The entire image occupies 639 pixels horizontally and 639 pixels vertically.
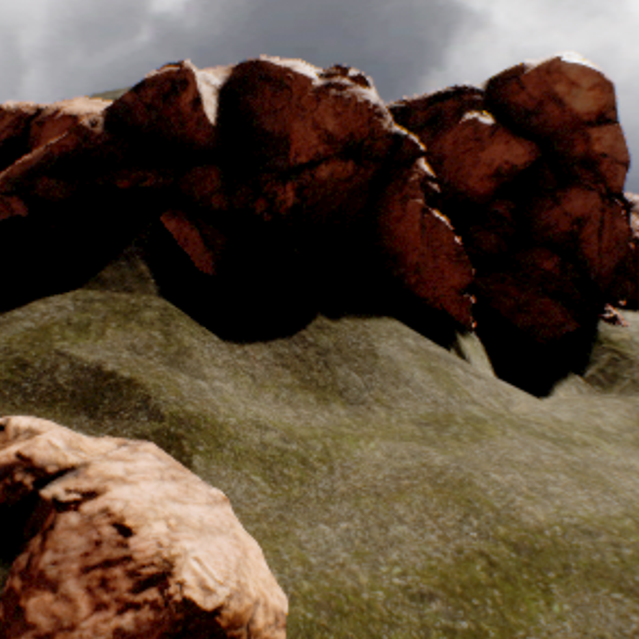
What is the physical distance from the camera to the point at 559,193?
2267cm

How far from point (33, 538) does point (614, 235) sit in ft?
70.1

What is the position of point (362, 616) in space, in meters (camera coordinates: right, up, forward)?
(0.41, -2.98, 7.00)

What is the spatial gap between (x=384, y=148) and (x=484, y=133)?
8.01m

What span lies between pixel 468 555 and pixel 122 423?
15.5 feet

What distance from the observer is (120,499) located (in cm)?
715

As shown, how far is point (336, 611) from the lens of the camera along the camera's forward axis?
6912 mm

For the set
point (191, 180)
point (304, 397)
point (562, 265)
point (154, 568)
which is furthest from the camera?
point (562, 265)

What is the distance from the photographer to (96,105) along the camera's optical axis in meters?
18.9

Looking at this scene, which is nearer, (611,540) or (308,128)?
(611,540)

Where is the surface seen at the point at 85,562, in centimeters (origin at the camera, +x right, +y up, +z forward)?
(-229, -235, 654)

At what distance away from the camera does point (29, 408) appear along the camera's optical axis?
30.6ft

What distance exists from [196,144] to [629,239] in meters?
16.0

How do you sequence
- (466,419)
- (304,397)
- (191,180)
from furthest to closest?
(191,180) → (466,419) → (304,397)

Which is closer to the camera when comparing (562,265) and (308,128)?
(308,128)

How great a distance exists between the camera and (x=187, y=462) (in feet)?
28.5

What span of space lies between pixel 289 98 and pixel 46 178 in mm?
5560

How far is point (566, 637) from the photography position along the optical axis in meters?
7.61

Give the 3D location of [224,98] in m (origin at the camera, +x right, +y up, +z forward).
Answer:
(-2.34, 5.28, 16.45)

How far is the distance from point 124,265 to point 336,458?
5.69 meters

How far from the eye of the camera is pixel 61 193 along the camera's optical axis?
1425cm

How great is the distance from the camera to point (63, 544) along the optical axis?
6818mm

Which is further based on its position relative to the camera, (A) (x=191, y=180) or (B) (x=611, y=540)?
(A) (x=191, y=180)
